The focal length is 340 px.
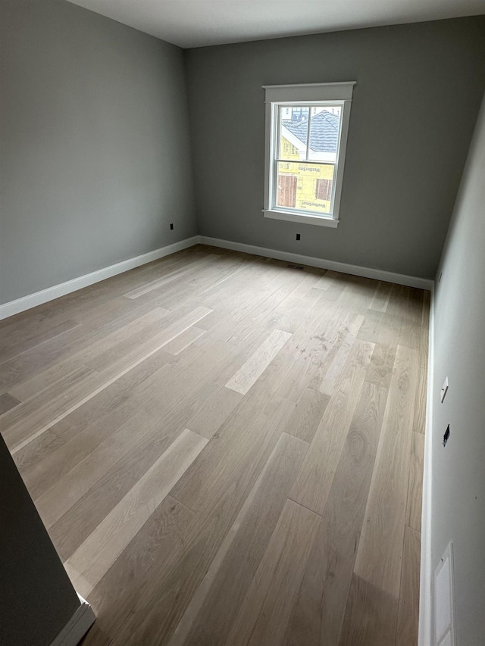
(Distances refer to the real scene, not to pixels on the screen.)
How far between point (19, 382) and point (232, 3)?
134 inches

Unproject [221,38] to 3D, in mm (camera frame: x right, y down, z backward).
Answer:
(-229, -3127, -3721)

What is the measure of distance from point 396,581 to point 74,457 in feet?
5.21

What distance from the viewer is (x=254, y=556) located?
4.51 feet

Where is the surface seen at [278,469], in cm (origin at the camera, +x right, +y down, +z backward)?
(19, 75, -175)

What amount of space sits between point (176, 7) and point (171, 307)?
2602mm

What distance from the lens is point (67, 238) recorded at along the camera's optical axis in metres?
3.56

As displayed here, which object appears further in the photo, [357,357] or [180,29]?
[180,29]

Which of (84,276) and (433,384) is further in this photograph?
(84,276)

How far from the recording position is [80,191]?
3.56 metres

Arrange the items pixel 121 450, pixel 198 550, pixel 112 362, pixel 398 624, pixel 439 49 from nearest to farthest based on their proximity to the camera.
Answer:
pixel 398 624 < pixel 198 550 < pixel 121 450 < pixel 112 362 < pixel 439 49

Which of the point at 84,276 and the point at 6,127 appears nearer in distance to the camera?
the point at 6,127

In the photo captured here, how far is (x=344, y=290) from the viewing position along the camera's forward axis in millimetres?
3799

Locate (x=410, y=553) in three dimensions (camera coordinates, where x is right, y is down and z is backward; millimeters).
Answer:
(689, 946, -1392)

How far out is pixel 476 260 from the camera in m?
1.59

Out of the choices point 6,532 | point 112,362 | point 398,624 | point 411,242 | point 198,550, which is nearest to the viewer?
point 6,532

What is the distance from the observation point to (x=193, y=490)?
5.34ft

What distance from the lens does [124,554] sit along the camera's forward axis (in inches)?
54.0

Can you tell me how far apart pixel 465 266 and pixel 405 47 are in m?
2.60

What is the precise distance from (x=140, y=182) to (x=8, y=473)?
404cm

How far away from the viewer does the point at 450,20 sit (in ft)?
9.57

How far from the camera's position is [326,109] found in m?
3.75

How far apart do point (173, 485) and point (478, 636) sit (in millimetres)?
1266
